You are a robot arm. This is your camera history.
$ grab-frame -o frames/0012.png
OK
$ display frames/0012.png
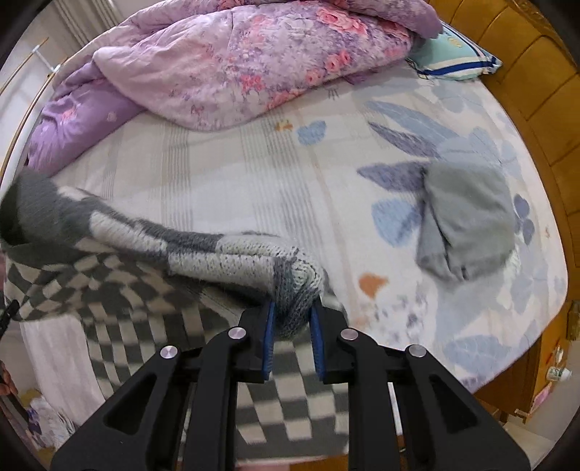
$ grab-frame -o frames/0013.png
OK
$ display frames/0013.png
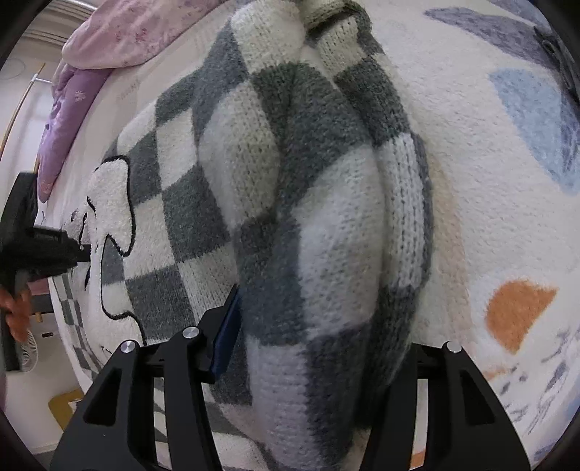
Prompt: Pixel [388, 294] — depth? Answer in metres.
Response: 0.070 m

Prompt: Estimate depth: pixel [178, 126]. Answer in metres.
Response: 0.152 m

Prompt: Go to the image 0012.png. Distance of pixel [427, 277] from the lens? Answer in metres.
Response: 0.346 m

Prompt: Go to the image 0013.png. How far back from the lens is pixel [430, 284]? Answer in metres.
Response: 0.103 m

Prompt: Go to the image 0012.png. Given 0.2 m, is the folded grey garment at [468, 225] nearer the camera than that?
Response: No

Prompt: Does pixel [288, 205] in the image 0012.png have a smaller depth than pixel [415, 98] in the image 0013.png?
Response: No

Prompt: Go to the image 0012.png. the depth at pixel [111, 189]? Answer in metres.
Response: 0.416 m

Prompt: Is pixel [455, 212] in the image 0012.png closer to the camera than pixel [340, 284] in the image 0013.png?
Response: No

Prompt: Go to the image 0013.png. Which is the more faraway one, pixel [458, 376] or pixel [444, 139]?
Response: Pixel [444, 139]

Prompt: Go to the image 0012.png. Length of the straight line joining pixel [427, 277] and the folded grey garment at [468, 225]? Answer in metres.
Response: 0.129 m

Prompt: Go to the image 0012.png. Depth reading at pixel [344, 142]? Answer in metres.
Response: 0.412 m

